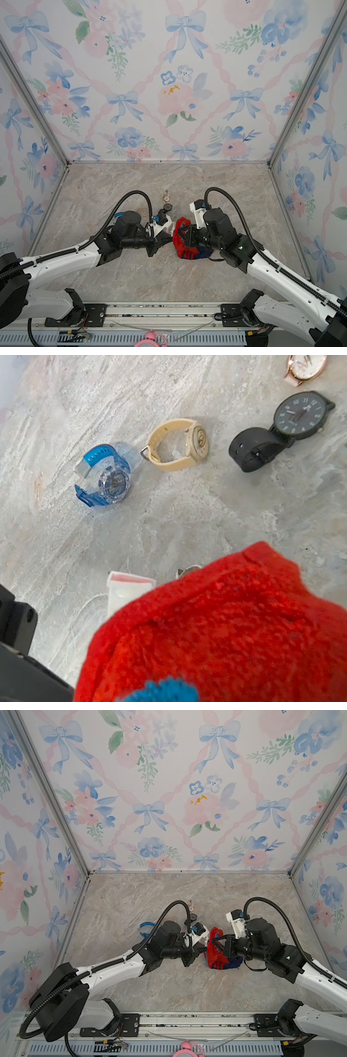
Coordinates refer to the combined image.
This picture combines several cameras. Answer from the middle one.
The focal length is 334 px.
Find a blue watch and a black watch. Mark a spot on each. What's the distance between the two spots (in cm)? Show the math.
Blue watch: at (105, 476), depth ≈ 36.8 cm
Black watch: at (291, 422), depth ≈ 28.0 cm
Offset across the image ≈ 16.5 cm
Depth offset = 36.8 − 28.0 = 8.8 cm
Straight-line distance = √(offset across the image² + depth offset²) = √(16.5² + 8.8²) = 18.7 cm
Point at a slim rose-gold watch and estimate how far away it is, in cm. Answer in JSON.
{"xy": [308, 356], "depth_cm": 27.9}
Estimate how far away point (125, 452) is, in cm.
41.1
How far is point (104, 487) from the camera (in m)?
0.369
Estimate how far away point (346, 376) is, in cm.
27.3
